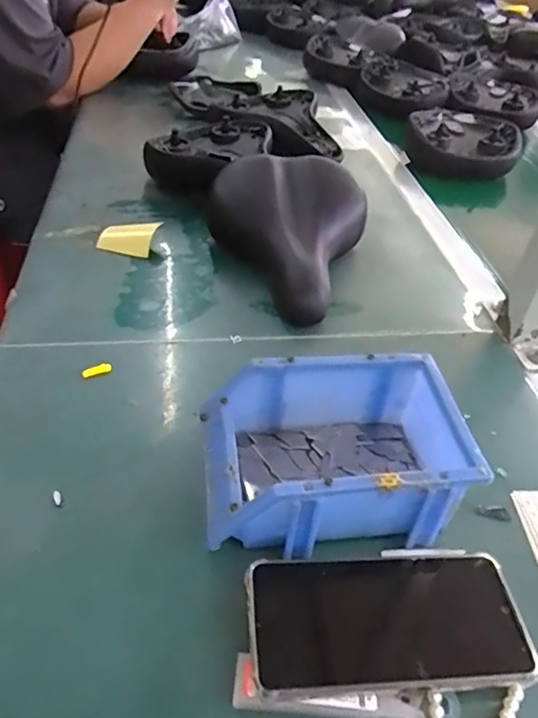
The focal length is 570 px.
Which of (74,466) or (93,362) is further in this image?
(93,362)

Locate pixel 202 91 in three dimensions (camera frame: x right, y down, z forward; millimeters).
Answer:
(-141, -566, 1170)

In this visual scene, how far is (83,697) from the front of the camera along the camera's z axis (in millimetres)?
323

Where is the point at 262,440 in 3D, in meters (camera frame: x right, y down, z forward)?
(-0.005, 0.065, 0.460)

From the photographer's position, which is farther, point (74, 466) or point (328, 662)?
point (74, 466)

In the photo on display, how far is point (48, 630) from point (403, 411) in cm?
30.0

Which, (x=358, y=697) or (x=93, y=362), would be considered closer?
(x=358, y=697)

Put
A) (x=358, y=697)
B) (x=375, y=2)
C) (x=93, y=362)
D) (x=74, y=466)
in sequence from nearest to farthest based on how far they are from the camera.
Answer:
(x=358, y=697), (x=74, y=466), (x=93, y=362), (x=375, y=2)

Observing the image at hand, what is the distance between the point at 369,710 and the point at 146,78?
1.247m

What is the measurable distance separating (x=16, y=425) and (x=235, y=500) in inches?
8.26

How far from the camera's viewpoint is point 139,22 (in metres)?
1.110

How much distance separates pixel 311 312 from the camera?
58.5cm

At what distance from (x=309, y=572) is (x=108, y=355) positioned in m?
0.276

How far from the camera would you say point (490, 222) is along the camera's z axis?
99.8 centimetres

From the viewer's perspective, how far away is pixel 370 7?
2.006 meters

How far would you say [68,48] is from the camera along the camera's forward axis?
1084 mm

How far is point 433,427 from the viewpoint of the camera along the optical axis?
442 millimetres

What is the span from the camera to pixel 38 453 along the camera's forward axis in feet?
1.463

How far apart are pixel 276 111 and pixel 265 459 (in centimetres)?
76.3

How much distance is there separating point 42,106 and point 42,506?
37.12 inches

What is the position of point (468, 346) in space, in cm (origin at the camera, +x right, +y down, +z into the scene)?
(21.4, -1.4, 60.4)

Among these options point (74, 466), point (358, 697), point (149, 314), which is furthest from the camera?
point (149, 314)

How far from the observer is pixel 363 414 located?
472 mm
